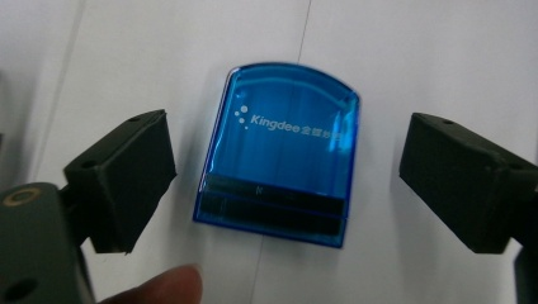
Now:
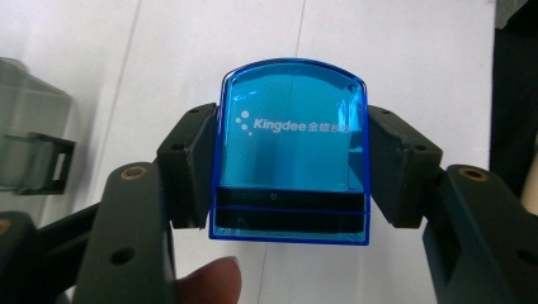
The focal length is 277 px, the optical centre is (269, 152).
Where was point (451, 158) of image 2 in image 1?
hidden
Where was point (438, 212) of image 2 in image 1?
on the gripper
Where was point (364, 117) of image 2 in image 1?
moved
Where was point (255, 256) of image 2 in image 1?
[241, 291]
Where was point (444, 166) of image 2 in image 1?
hidden
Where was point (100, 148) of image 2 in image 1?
[40, 143]
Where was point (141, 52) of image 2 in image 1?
[99, 16]
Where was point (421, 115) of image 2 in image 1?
[459, 118]
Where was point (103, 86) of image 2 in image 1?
[45, 59]
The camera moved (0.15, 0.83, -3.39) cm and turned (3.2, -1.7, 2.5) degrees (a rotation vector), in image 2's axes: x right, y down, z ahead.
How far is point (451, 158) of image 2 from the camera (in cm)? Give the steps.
Match in image 1: hidden, so can't triangulate
Estimated depth ≈ 14.9 cm
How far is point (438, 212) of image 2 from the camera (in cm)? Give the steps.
Match in image 1: it moves with the camera, so can't triangulate
Estimated depth ≈ 7.3 cm
